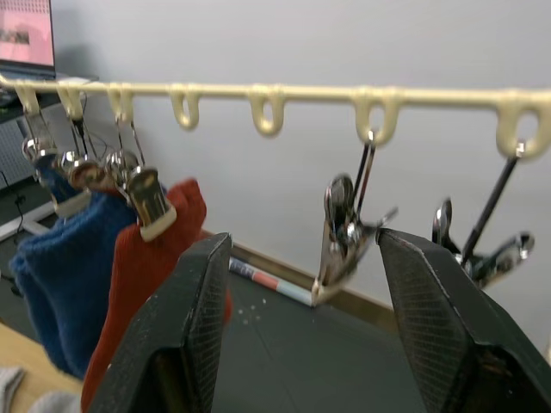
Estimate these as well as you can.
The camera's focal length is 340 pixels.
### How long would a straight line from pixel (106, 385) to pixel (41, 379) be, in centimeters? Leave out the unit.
31.6

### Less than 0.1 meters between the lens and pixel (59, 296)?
No

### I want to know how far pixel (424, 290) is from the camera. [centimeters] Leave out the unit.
7.5

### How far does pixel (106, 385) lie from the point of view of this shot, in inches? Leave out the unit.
2.3

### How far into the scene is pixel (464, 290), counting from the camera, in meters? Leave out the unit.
0.068

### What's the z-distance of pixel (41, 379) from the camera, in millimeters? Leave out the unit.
290

